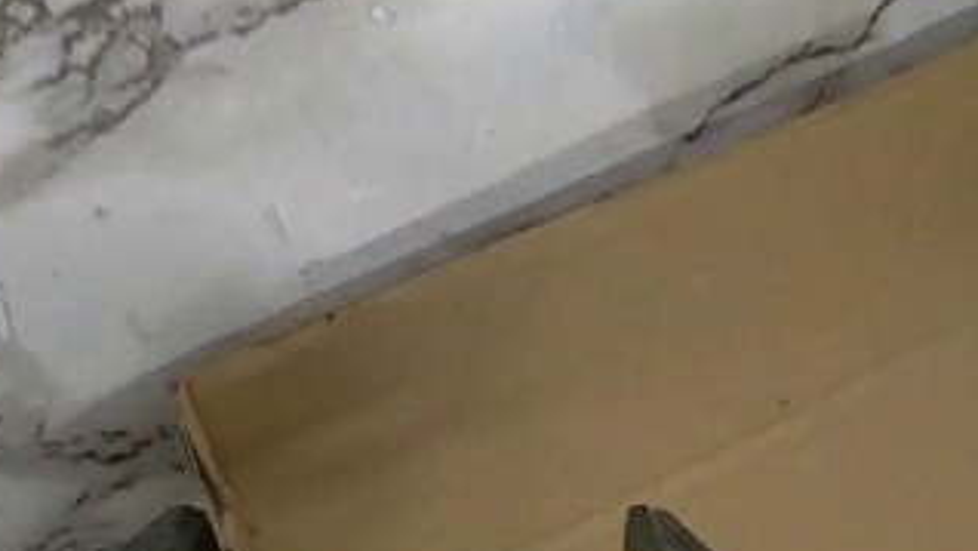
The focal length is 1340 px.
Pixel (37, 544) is 0 millimetres above the table.
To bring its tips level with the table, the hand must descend 36 millimetres.
